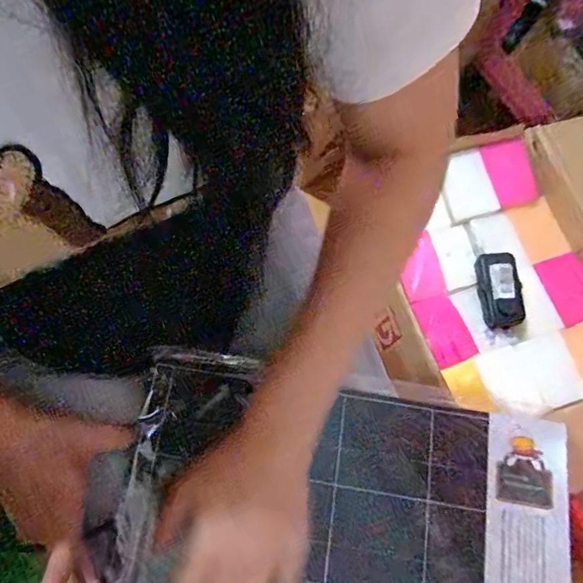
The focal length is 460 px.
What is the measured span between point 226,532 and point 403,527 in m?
0.127

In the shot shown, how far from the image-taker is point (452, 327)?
665 mm

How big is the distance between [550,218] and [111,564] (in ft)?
2.443

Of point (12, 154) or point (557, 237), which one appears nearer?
point (12, 154)

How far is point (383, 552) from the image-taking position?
0.305m

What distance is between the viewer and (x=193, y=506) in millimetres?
275

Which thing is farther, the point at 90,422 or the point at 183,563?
the point at 90,422

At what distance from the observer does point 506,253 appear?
0.696 metres

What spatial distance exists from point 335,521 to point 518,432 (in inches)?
5.85

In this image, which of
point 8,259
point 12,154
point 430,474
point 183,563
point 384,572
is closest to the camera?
point 12,154

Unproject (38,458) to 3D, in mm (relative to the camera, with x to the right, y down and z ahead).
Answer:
(-179, 119, 298)

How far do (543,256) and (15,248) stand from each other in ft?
2.436

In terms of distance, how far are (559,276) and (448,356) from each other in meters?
0.232

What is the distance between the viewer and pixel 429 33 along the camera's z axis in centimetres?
26.0

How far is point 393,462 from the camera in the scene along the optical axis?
0.330 metres

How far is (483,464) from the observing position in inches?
13.14

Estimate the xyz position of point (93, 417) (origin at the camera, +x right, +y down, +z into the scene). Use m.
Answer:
(-0.148, 0.095, 0.321)

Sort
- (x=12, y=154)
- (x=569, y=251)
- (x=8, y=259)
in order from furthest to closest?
1. (x=569, y=251)
2. (x=8, y=259)
3. (x=12, y=154)

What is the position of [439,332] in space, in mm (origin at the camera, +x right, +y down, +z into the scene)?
(201, 62, 663)

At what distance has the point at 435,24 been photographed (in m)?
0.257

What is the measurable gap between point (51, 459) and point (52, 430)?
0.068 ft

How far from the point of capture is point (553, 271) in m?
0.746

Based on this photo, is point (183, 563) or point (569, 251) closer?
point (183, 563)
